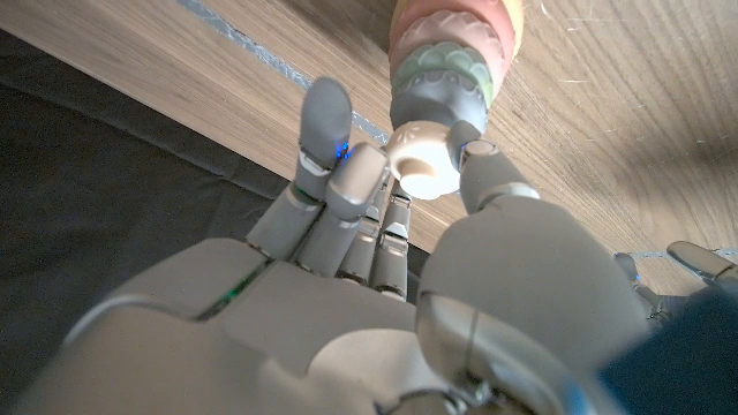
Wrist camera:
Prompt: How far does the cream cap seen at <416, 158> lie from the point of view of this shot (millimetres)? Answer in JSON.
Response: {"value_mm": 132}

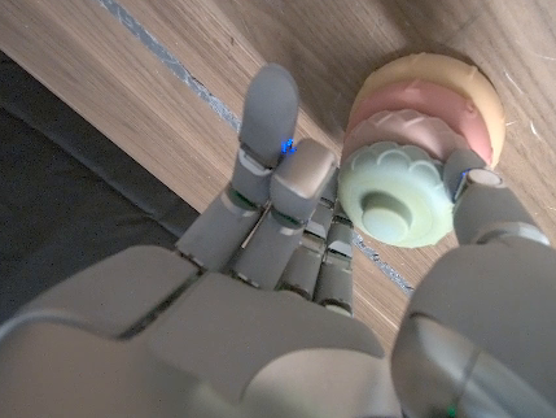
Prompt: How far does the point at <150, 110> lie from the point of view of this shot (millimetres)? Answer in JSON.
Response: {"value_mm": 347}

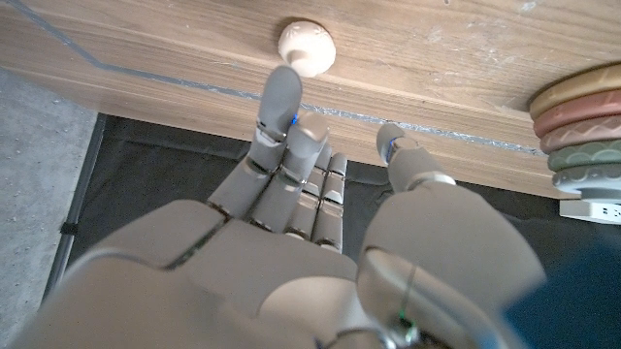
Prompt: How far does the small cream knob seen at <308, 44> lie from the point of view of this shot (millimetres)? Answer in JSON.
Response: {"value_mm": 179}

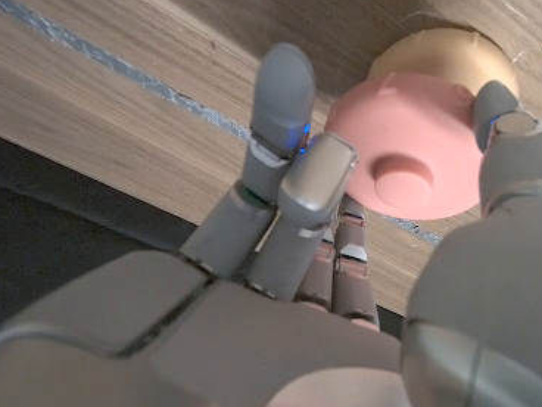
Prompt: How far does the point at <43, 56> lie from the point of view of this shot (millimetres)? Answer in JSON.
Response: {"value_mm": 318}

